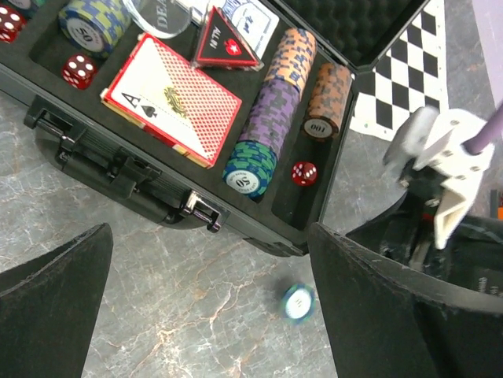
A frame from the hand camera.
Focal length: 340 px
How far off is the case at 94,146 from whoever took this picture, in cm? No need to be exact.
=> 24 cm
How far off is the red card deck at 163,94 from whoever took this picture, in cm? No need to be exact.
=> 24 cm
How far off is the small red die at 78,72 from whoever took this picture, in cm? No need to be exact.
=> 23 cm
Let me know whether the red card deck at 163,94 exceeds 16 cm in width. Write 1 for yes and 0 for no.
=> 0
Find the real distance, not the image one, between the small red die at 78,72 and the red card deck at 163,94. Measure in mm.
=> 60 mm
